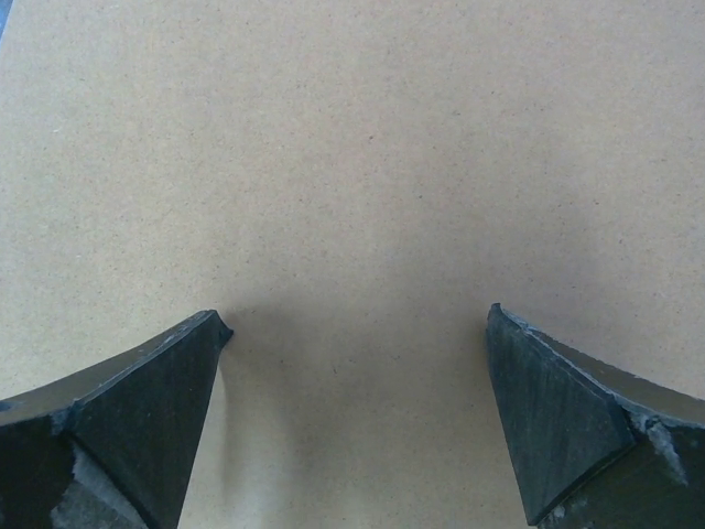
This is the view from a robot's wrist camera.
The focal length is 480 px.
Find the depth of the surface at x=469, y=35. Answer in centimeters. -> 18.3 centimeters
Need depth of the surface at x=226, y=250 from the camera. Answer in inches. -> 6.8 inches
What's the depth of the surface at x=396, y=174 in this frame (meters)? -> 0.174 meters
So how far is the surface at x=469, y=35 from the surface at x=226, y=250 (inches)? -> 4.9 inches
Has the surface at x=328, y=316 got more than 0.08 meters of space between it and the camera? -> yes
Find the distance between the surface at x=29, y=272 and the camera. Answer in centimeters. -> 18.1 centimeters
